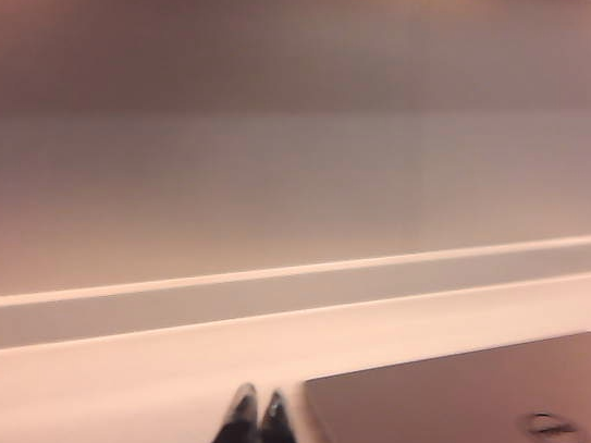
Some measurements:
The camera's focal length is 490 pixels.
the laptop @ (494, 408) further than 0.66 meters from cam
No

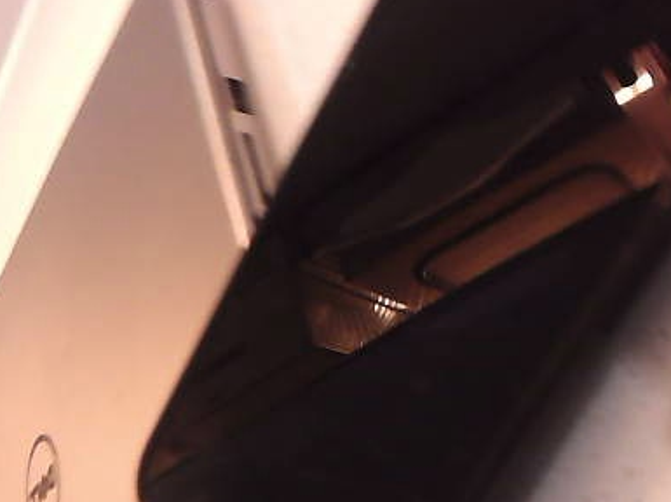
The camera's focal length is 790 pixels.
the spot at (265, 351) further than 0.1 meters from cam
Yes

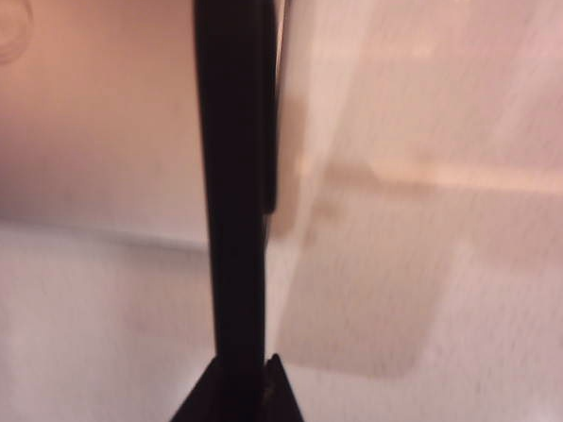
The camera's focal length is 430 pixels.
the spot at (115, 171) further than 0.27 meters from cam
No

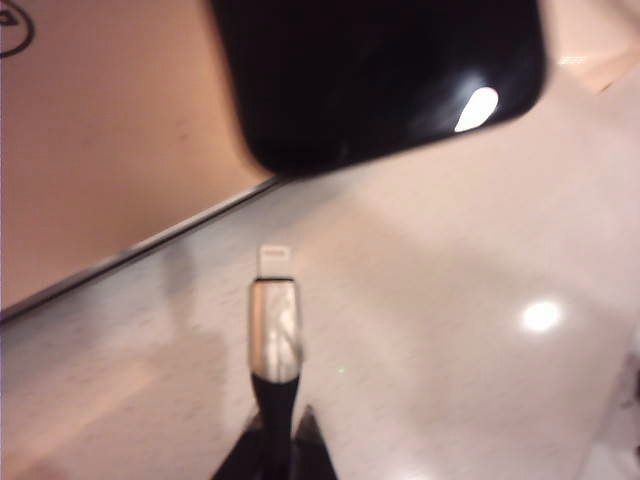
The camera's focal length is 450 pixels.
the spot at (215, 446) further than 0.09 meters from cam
Yes

